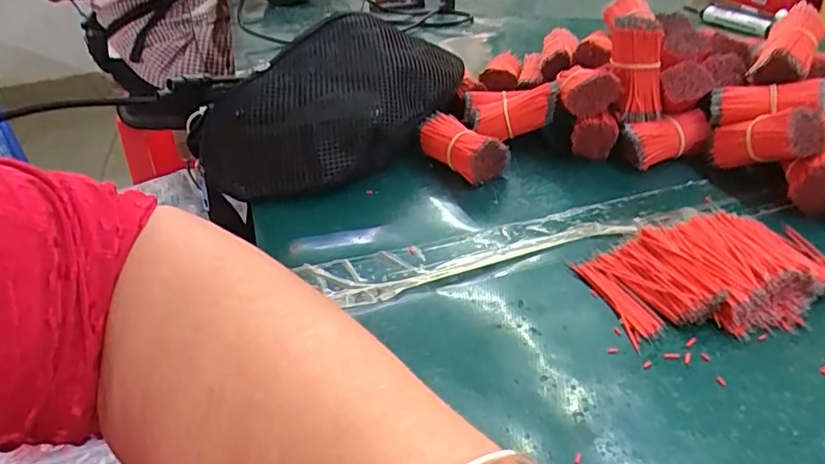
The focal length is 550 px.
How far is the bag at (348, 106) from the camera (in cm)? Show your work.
Edges: (221, 192), (422, 39)
Real span ~ 20.6 cm
Span in pixels = sqrt((422 - 221)**2 + (192 - 39)**2) = 253 px
Depth = focal length * real span / span in pixels = 550 * 20.6 / 253 = 44.8 cm
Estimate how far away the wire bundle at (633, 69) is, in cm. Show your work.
Edges: (636, 15), (636, 122)
Real span ~ 8.0 cm
Span in pixels = 122 - 15 = 107 px
Depth = focal length * real span / span in pixels = 550 * 8.0 / 107 = 41.1 cm
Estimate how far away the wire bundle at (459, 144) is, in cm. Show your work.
Edges: (423, 122), (502, 173)
Real span ~ 7.3 cm
Span in pixels = sqrt((502 - 423)**2 + (173 - 122)**2) = 94 px
Depth = focal length * real span / span in pixels = 550 * 7.3 / 94 = 42.7 cm
